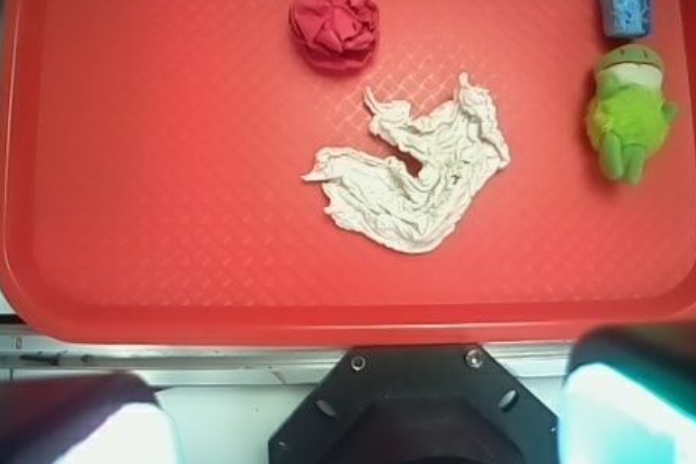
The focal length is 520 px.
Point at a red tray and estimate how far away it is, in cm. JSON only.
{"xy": [135, 251], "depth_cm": 30.9}
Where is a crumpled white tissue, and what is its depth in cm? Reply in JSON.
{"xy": [439, 195], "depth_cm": 30.7}
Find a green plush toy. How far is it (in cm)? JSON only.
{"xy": [630, 110], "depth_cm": 28.9}
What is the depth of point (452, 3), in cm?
32.4
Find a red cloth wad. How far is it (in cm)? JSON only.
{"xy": [334, 19], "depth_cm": 29.6}
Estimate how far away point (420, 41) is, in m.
0.322
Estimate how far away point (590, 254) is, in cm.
31.4
